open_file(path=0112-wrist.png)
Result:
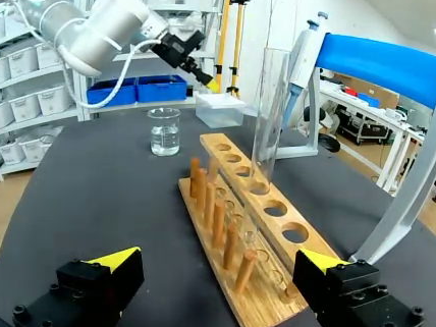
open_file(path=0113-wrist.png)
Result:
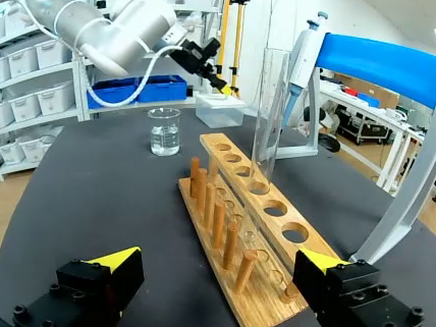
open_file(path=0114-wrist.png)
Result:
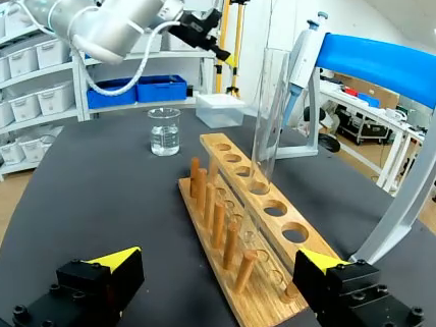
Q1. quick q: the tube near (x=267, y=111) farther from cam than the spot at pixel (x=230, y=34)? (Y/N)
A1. N

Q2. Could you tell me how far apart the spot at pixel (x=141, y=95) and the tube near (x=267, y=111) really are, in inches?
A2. 65.6

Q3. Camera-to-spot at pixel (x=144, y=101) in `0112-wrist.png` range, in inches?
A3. 64.4

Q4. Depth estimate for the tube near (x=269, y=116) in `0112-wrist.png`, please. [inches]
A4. 6.1

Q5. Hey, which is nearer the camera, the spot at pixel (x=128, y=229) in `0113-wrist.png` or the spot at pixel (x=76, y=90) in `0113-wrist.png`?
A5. spot at pixel (x=128, y=229) in `0113-wrist.png`

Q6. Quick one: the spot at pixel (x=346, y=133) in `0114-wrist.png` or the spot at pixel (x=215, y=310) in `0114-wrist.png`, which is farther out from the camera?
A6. spot at pixel (x=346, y=133) in `0114-wrist.png`

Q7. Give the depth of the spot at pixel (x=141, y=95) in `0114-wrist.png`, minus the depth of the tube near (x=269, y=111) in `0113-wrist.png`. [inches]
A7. 57.0

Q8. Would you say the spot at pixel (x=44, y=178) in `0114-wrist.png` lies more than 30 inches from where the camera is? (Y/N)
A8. N

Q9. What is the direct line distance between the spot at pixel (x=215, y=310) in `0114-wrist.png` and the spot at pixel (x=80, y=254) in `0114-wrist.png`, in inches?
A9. 6.6

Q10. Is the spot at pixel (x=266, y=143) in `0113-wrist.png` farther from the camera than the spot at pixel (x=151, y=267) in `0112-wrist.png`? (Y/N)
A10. N

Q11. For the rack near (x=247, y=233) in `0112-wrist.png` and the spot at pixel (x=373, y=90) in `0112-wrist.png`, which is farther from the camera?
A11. spot at pixel (x=373, y=90) in `0112-wrist.png`

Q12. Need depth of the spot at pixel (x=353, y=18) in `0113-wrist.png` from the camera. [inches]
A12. 97.6

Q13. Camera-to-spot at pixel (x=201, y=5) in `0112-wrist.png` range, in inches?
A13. 57.0

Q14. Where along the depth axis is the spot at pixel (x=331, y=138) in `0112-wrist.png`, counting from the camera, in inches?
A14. 69.0

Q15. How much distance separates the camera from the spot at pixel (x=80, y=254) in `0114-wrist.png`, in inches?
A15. 7.9

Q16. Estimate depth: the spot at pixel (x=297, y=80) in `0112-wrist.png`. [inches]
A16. 12.1

